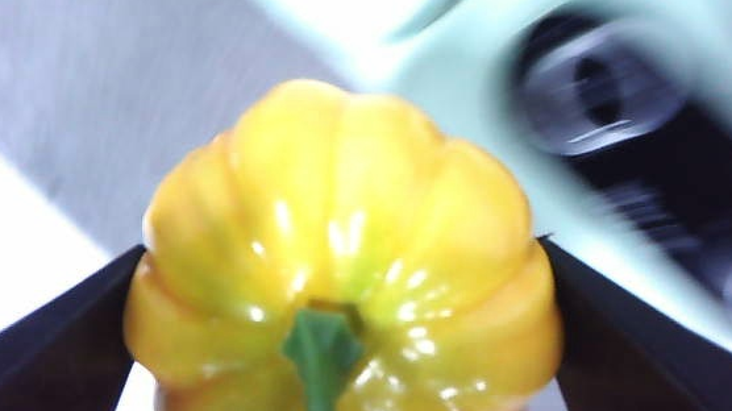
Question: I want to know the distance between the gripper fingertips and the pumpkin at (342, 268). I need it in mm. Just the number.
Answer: 31

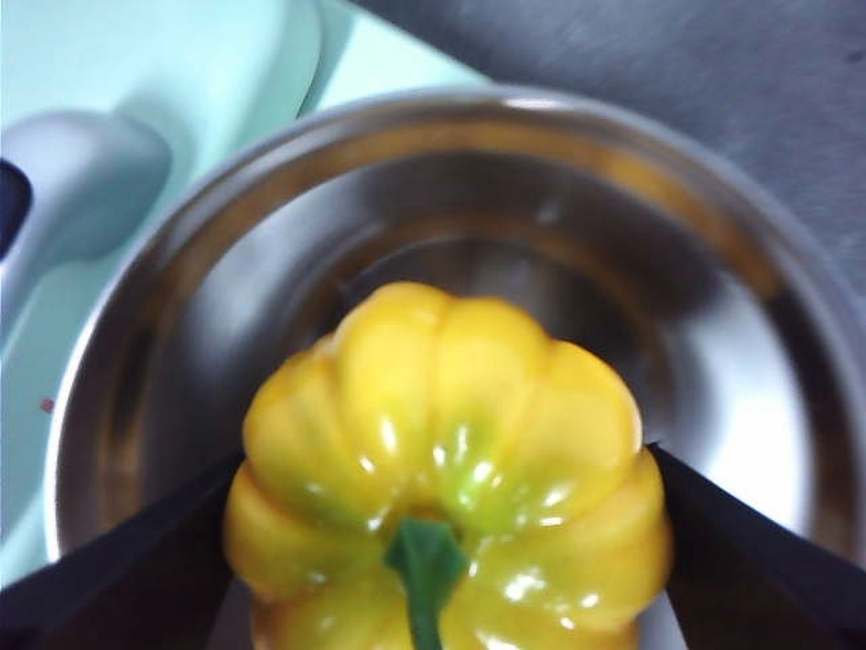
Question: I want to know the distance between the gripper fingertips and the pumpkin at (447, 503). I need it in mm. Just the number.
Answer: 32

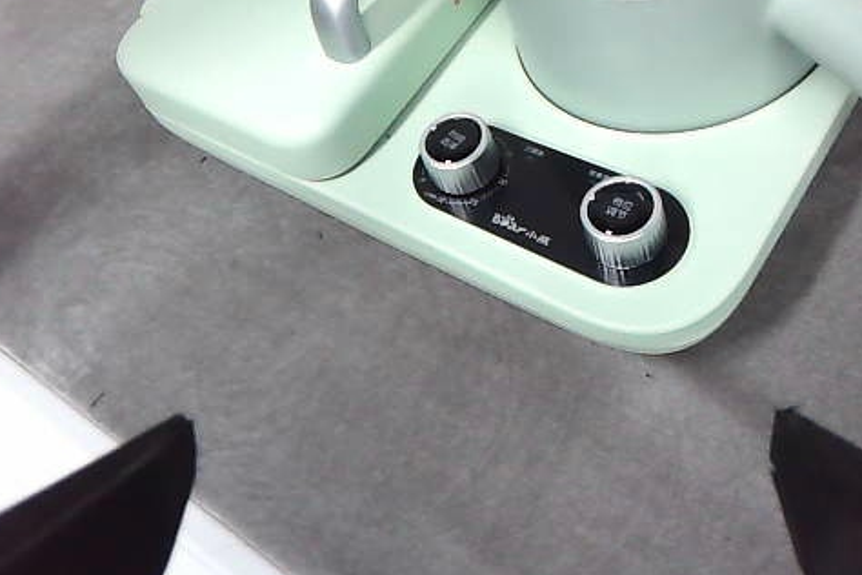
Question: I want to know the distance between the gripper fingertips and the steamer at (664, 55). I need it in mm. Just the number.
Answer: 236

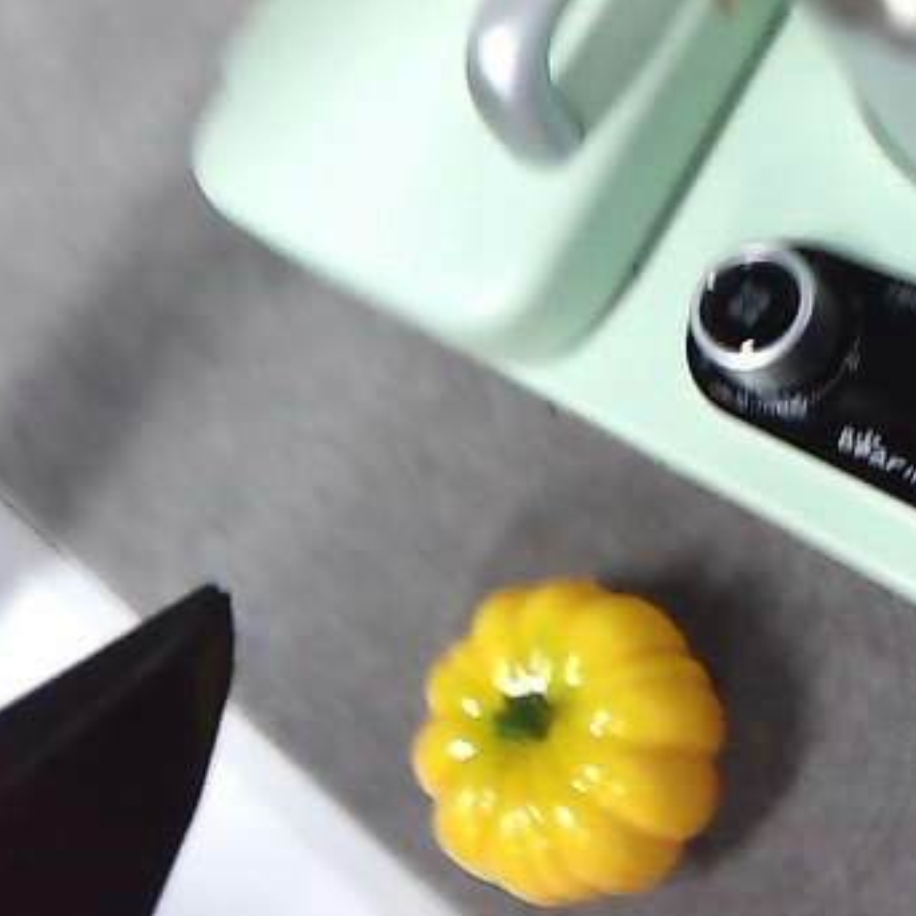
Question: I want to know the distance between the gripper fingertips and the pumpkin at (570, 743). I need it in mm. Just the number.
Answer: 192

